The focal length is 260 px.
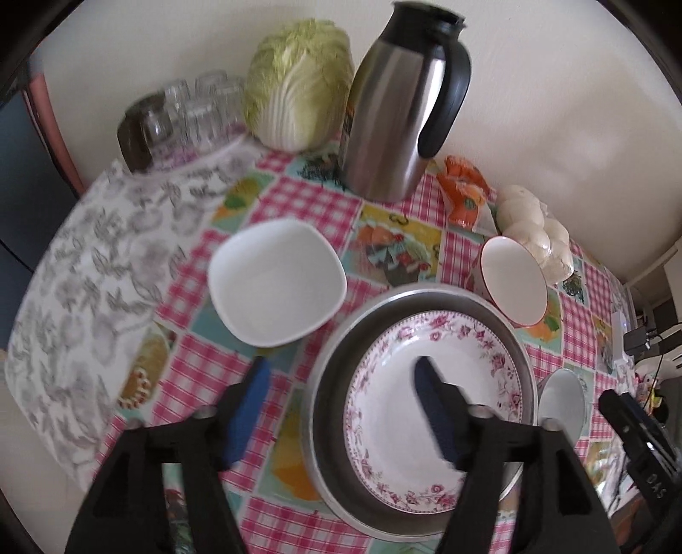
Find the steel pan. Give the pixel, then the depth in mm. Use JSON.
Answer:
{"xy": [330, 383], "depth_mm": 182}

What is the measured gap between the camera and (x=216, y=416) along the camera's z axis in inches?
2.84

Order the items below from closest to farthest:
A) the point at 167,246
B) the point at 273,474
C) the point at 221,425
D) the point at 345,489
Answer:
the point at 221,425 < the point at 345,489 < the point at 273,474 < the point at 167,246

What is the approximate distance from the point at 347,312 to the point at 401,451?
149 millimetres

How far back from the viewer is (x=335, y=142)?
395mm

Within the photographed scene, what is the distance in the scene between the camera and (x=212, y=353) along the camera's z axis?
0.758ft

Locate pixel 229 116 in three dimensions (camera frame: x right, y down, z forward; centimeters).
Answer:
(-17.8, -28.6, 32.5)

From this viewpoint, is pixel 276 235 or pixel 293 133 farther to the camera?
pixel 293 133

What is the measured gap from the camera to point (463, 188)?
323mm

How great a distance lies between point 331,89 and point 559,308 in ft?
1.526

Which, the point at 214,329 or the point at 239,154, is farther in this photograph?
the point at 239,154

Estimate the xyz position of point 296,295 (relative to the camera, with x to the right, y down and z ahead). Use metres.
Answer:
(-0.044, 0.003, 0.262)

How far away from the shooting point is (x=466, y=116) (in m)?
0.345

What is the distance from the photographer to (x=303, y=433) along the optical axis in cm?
16.1

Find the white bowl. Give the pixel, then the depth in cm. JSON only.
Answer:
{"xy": [277, 281], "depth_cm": 26.6}

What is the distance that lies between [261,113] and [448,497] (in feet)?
1.561

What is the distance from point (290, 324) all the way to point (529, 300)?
27.7 centimetres

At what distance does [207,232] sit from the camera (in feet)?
0.938

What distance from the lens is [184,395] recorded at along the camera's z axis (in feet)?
0.684

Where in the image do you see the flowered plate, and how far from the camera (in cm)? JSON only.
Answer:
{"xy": [392, 415], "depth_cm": 20.6}
